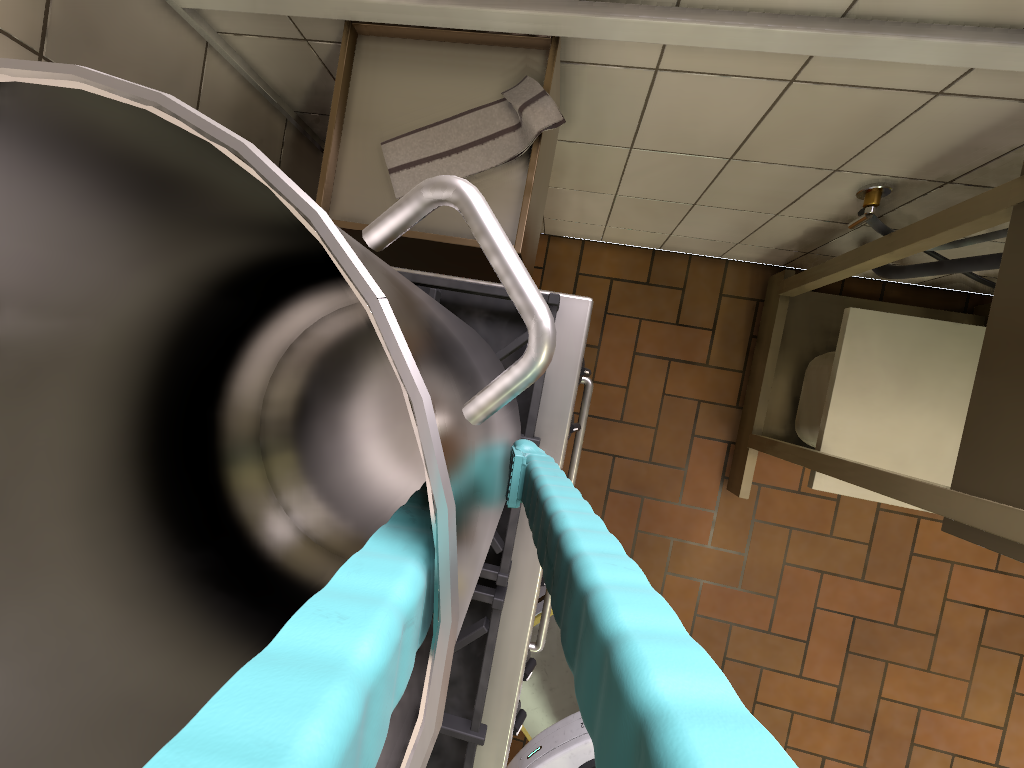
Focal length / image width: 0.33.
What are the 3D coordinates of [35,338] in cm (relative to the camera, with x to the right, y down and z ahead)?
(-29.0, -2.8, 22.7)

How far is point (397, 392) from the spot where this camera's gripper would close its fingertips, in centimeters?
18.5

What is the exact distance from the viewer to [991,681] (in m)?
1.186

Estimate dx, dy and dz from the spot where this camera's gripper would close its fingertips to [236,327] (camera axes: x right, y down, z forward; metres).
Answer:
(-0.251, -0.120, 0.053)

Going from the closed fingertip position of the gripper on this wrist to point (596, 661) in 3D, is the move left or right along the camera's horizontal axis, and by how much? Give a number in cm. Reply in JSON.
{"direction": "right", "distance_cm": 2.7}

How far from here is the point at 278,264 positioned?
29.3 centimetres

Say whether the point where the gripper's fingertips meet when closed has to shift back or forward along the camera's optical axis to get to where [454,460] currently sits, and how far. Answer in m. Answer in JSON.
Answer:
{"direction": "back", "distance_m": 0.169}

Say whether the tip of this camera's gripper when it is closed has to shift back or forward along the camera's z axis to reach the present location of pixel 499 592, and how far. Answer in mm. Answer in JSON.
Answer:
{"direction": "forward", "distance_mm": 178}

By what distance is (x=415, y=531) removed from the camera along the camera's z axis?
123mm

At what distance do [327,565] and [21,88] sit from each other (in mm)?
410

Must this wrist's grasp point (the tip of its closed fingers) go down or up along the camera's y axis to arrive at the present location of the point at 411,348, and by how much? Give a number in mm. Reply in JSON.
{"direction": "up", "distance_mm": 79}

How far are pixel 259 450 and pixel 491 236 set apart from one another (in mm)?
441

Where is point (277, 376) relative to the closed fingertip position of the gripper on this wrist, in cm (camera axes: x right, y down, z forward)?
(-26.7, -7.6, 13.9)

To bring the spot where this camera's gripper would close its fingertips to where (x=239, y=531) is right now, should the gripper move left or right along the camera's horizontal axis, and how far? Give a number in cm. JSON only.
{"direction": "left", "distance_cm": 26.5}

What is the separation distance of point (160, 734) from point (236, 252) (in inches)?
11.76

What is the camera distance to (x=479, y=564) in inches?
6.85

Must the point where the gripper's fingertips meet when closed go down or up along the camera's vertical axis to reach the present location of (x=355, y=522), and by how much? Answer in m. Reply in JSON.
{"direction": "down", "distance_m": 0.091}

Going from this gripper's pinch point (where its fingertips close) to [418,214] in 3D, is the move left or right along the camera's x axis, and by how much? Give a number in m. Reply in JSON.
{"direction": "left", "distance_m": 0.028}

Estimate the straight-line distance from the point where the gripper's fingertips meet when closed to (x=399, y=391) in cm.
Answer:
18.3

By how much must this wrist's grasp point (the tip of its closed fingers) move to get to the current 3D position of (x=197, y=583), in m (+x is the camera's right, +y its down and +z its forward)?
(-0.254, 0.098, 0.013)
